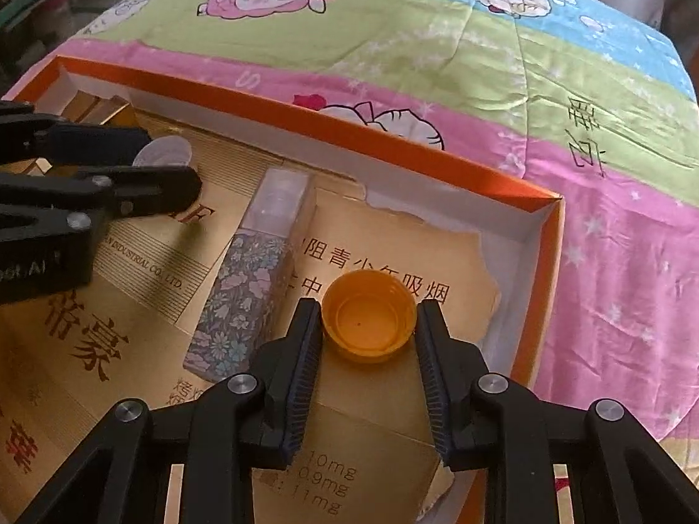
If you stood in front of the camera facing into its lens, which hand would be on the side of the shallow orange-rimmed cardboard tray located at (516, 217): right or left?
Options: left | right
left
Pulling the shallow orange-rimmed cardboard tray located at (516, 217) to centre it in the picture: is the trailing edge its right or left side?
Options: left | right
right
